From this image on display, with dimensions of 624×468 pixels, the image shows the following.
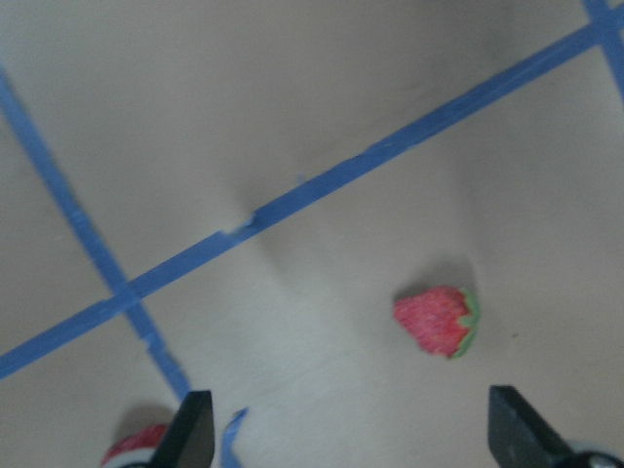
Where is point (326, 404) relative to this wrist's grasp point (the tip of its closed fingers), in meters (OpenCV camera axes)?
(-0.006, 0.025, 0.061)

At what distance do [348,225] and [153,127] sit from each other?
97 mm

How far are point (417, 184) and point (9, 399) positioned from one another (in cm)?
22.0

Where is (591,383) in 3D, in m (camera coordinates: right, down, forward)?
(0.137, 0.073, 0.223)

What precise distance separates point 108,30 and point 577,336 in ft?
0.84

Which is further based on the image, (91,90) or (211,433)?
(91,90)

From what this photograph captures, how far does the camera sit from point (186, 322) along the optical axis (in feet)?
0.70

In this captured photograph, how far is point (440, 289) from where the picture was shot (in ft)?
0.65

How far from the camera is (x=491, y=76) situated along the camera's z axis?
19.9 cm

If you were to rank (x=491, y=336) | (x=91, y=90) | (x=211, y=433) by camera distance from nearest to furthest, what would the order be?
(x=211, y=433), (x=91, y=90), (x=491, y=336)

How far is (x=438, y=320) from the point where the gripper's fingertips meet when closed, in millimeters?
54

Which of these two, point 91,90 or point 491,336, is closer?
point 91,90

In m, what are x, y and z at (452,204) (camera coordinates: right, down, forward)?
(0.064, -0.014, 0.208)

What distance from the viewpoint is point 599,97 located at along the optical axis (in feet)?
0.66

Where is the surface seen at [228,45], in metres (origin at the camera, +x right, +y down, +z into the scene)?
(-0.037, -0.082, 0.195)

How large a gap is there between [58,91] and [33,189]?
4.5 cm

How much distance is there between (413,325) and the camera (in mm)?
196

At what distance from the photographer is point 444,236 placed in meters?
0.21

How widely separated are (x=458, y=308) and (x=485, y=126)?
3.23 inches

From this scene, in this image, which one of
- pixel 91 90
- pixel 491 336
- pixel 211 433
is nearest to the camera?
pixel 211 433

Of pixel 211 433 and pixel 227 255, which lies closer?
pixel 211 433

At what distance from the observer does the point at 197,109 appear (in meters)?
0.20

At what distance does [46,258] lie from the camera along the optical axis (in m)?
0.21

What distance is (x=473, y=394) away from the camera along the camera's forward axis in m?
0.22

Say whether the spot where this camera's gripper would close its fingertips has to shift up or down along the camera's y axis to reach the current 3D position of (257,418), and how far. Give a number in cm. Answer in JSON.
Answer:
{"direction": "down", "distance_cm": 3.2}

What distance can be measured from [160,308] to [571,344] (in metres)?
0.20

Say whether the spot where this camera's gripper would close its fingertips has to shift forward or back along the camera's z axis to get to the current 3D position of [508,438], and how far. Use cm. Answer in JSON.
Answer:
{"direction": "back", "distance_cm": 2.9}
